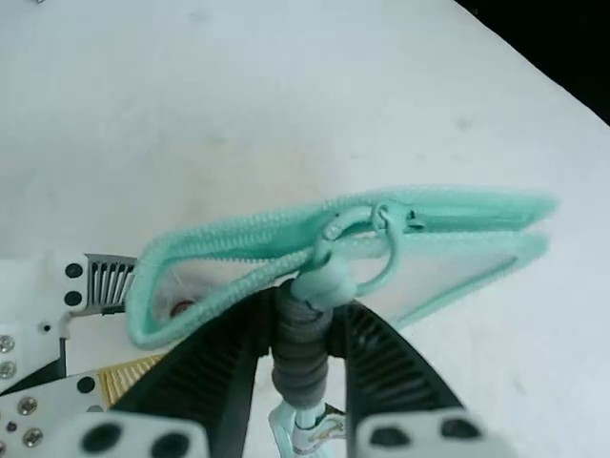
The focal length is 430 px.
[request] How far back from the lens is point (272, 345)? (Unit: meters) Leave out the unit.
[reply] 0.129
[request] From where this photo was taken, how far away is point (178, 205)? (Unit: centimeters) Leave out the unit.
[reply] 33.8
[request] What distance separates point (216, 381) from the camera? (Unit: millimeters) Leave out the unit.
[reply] 91
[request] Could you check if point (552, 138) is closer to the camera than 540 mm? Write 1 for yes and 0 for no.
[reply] 1
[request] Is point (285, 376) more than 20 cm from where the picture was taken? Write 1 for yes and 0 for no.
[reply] 0
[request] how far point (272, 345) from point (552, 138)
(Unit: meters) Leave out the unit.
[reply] 0.384
